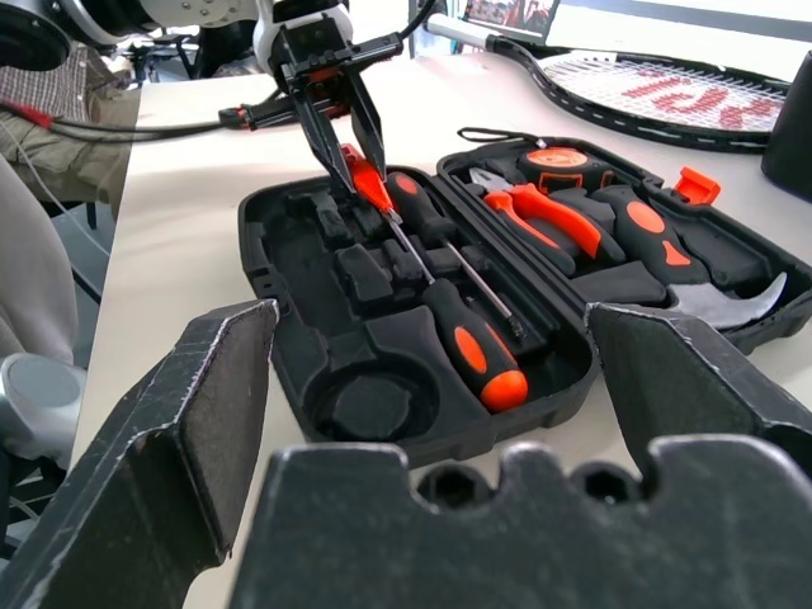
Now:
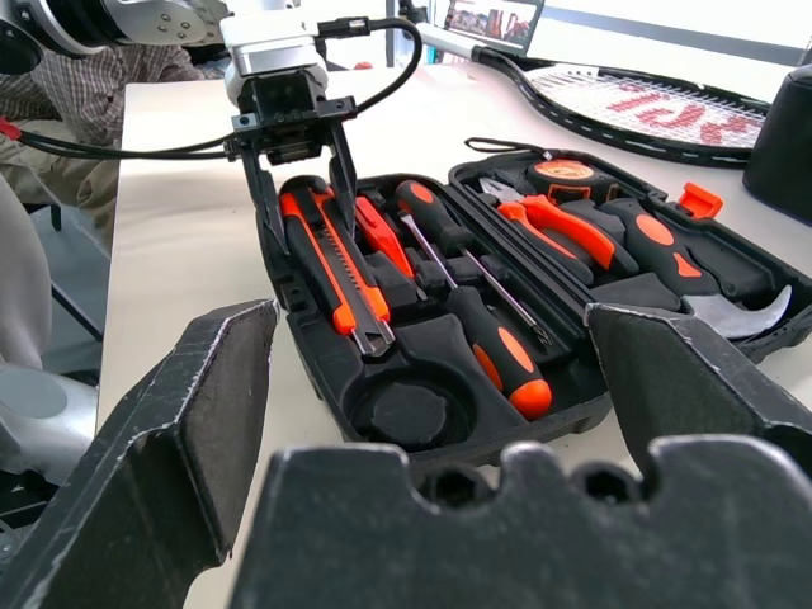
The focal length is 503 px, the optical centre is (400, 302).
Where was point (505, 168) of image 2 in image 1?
[496, 157]
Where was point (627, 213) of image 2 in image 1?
[619, 201]
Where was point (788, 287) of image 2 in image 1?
[783, 274]
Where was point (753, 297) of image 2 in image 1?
[745, 286]
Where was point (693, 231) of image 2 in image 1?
[687, 218]
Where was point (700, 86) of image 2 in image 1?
[722, 69]
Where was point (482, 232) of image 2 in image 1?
[465, 223]
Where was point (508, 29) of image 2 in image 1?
[527, 18]
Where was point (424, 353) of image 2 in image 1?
[391, 346]
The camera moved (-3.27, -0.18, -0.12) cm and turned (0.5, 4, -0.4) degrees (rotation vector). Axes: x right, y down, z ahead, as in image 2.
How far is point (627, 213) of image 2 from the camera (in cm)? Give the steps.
Match in image 1: (619, 201)
Lens distortion: small
With the camera's turn undone = (619, 201) rotated by (-0.5, -4, 0.4) degrees = (579, 210)
Shift in x = 579 − 627 = -48 px
Pixels from centre = 579 − 400 = 179 px
Depth = (focal length × move right − pixels from centre × move ahead) ÷ shift = (503 × (-3.27) − 179 × (-0.12)) ÷ (-48) = (-1644.81 − (-21.48)) ÷ (-48) = -1623.33 ÷ (-48) = 33.8 cm
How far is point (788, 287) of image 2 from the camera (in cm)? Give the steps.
Match in image 1: (783, 274)
Lens distortion: small
With the camera's turn undone = (783, 274) rotated by (-0.5, -4, 0.4) degrees = (730, 282)
Shift in x = 730 − 788 = -58 px
Pixels from centre = 730 − 400 = 330 px
Depth = (focal length × move right − pixels from centre × move ahead) ÷ shift = (503 × (-3.27) − 330 × (-0.12)) ÷ (-58) = (-1644.81 − (-39.6)) ÷ (-58) = -1605.21 ÷ (-58) = 27.7 cm
